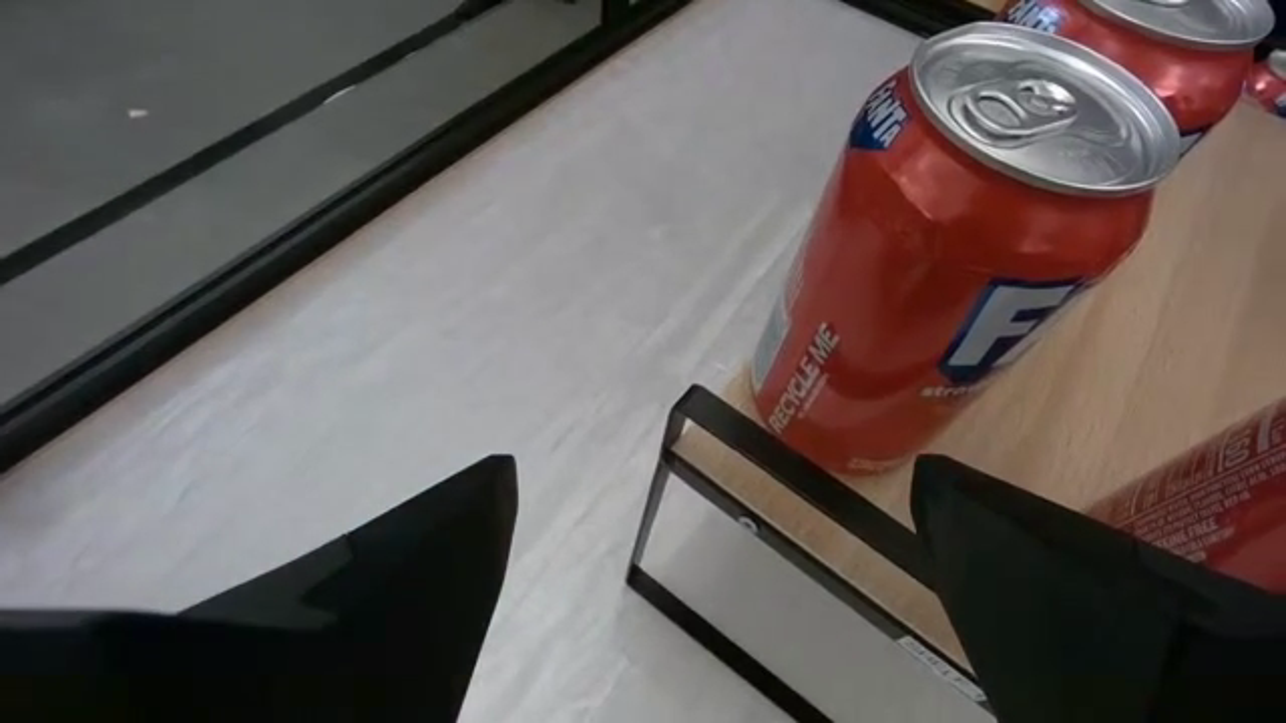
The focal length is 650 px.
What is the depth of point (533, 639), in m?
0.313
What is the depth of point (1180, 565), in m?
0.066
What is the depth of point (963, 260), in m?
0.128
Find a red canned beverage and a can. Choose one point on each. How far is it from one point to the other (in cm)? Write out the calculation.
Red canned beverage: at (1180, 41), depth ≈ 15.4 cm
Can: at (1011, 151), depth ≈ 12.2 cm
Difference in the image plane ≈ 7.0 cm
Depth difference = 15.4 - 12.2 = 3.2 cm
Total distance = sqrt(difference in the image plane^2 + depth difference^2) = sqrt(7.0^2 + 3.2^2) = 7.7 cm
